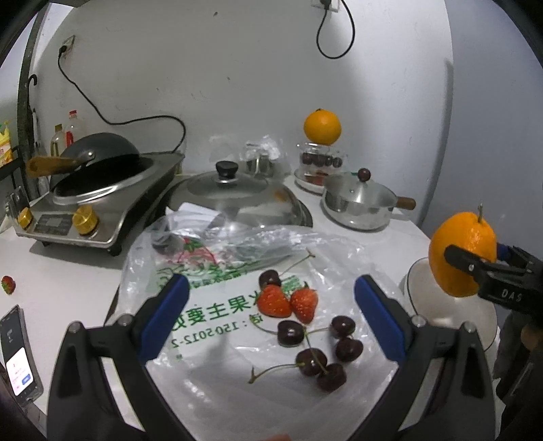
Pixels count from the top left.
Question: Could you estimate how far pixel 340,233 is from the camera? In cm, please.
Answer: 37.1

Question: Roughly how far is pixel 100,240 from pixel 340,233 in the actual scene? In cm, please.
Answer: 38.8

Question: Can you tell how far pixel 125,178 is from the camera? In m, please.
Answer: 0.307

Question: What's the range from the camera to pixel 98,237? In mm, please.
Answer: 200

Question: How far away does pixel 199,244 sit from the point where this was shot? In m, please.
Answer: 0.242

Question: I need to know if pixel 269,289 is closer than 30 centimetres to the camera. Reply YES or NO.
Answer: YES

